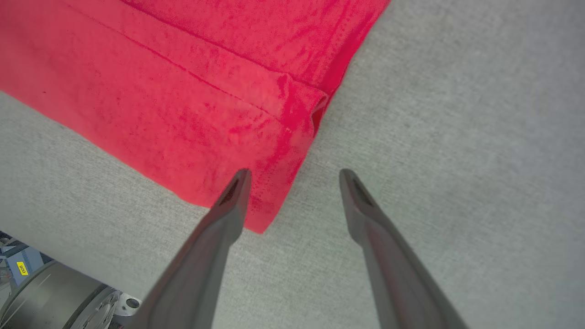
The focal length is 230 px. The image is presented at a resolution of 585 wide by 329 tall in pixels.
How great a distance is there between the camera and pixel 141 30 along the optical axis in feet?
0.36

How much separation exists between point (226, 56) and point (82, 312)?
462 mm

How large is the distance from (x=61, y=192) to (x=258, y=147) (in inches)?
5.66

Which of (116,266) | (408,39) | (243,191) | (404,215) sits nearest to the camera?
(243,191)

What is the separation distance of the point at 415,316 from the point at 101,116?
6.56 inches

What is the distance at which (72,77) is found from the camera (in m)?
0.12

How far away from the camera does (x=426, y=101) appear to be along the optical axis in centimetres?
12.0

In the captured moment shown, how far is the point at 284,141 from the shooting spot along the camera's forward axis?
0.395ft

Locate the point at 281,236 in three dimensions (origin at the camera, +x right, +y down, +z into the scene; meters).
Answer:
(-0.006, 0.048, 0.144)

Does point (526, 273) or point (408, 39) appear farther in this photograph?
point (526, 273)

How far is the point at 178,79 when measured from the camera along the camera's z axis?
0.12m

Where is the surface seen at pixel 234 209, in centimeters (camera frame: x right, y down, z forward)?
(-2.1, 1.8, 8.2)

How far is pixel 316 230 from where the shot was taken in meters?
0.14

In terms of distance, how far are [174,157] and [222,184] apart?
0.103 feet

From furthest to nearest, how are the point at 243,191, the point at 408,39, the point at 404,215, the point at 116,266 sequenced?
the point at 116,266
the point at 404,215
the point at 408,39
the point at 243,191

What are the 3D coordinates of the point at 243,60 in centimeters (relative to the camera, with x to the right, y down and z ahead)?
(-2.4, -5.1, 11.1)

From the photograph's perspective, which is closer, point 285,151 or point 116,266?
point 285,151

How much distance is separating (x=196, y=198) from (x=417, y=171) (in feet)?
0.43

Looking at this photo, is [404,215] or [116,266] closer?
[404,215]

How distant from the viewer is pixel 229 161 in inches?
4.97

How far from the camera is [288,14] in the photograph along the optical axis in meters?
0.11

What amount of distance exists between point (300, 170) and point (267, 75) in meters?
0.05

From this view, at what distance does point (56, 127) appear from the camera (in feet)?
0.43
